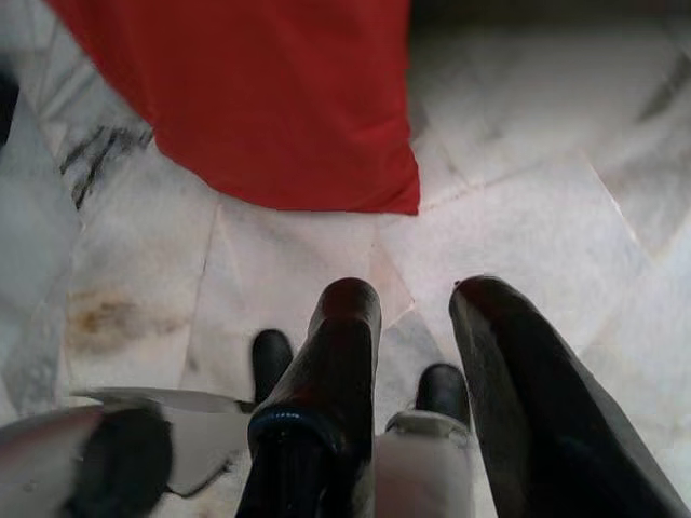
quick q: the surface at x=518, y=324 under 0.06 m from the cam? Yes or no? no
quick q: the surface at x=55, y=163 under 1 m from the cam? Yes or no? yes
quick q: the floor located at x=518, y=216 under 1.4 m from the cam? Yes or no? yes
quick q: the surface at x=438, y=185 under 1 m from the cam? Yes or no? yes
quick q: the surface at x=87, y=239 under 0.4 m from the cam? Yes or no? no
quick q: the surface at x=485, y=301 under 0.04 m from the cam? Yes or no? no
